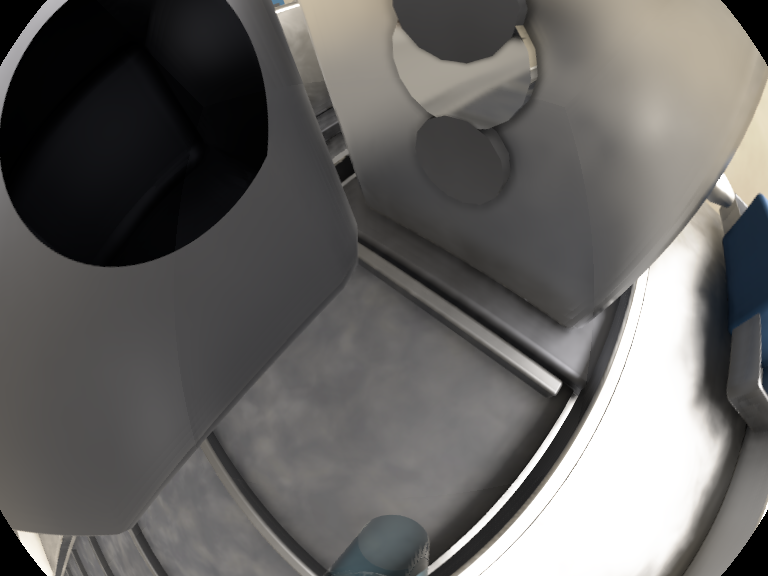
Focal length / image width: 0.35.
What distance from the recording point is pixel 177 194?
71mm

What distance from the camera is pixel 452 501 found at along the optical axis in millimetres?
161

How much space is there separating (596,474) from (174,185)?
1.167 ft

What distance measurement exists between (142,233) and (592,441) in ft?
1.103

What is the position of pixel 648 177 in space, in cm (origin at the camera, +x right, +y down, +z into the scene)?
(11.1, -4.7, 6.6)

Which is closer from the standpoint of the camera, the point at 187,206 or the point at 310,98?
the point at 187,206

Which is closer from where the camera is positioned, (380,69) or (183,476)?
(380,69)

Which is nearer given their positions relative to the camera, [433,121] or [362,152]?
[433,121]

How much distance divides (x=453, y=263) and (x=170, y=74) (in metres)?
0.244

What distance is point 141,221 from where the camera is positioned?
0.070 m

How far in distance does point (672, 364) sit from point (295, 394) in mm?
418

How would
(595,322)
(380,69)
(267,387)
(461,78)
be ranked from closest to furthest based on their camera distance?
(461,78)
(380,69)
(595,322)
(267,387)

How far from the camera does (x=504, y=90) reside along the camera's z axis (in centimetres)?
8.3

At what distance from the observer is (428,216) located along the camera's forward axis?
0.219 metres

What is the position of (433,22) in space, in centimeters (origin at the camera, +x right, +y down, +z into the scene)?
(2.1, -11.4, 7.3)

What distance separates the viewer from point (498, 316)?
21.3cm

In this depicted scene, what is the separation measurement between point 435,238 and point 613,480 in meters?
0.302

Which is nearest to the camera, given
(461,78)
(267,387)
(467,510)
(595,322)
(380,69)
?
(461,78)

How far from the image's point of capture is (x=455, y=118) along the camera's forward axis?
0.113 metres

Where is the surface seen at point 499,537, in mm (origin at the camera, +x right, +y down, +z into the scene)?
(77, 167, 111)

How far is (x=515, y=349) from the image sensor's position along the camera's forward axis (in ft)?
0.642

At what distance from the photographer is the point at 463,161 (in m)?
0.134

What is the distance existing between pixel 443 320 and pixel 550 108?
0.183m
